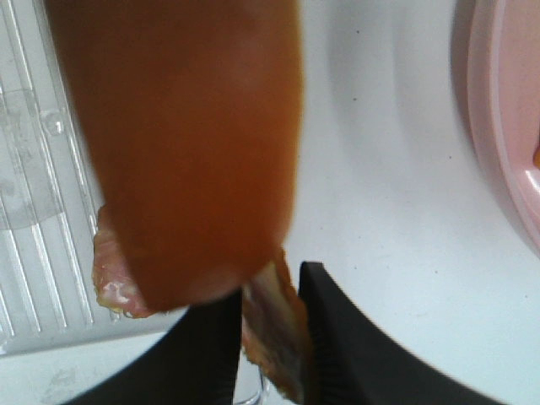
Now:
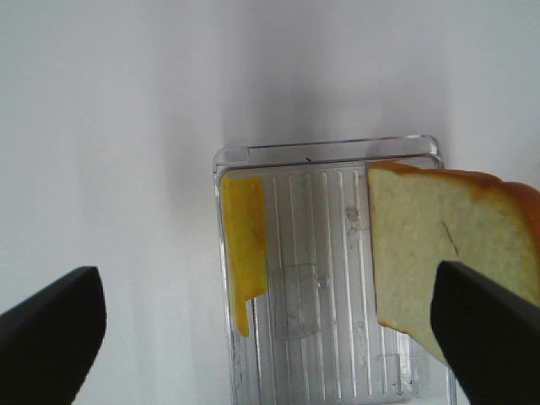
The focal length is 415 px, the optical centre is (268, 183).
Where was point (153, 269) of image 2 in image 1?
out of view
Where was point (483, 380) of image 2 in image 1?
on the gripper
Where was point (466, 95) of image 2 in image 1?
out of view
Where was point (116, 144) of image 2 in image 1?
out of view
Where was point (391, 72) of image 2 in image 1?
out of view
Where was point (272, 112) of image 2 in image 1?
out of view
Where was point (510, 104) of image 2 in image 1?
out of view
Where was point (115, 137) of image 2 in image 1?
out of view
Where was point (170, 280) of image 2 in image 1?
out of view
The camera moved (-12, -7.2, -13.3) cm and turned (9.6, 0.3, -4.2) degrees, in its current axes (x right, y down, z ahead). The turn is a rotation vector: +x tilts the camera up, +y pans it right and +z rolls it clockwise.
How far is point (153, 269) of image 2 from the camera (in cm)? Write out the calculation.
Match in image 1: out of view, so can't triangulate
Estimated depth ~ 28.6 cm
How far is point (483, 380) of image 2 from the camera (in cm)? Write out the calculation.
Match in image 1: it moves with the camera, so can't triangulate
Estimated depth ~ 9.9 cm
